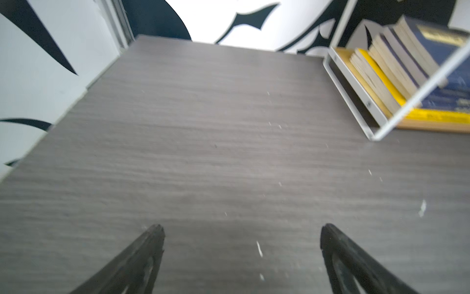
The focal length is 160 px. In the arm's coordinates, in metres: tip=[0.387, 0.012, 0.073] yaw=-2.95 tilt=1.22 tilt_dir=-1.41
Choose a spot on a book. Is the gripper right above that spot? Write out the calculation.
Book: pixel (431, 41)
Where the gripper would land: (233, 256)
Offset right in the picture ≈ 0.258 m
Offset up in the picture ≈ 0.214 m
Picture right, in the arm's axes = (cos(yaw), sin(yaw)) = (cos(-2.95), sin(-2.95)) = (-0.982, -0.190)
Picture up, in the arm's axes = (-sin(yaw), cos(yaw)) = (0.190, -0.982)
Move = offset right × picture right + offset up × picture up = 0.258 × (-0.982, -0.190) + 0.214 × (0.190, -0.982) = (-0.213, -0.259) m
New position = tip + move = (0.387, 0.012) + (-0.213, -0.259) = (0.174, -0.247) m
Length of the move = √((-0.213)² + (-0.259)²) = 0.335 m
Lined up (within 0.02 m)? 0.335 ≥ 0.02, so no
